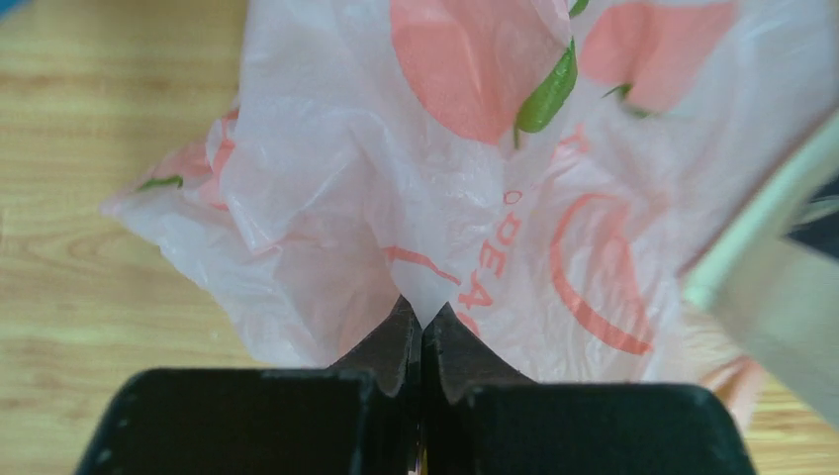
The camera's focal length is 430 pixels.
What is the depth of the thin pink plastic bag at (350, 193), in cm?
23.4
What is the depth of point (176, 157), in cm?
21.7
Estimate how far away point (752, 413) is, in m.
0.26
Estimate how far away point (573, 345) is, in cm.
24.5
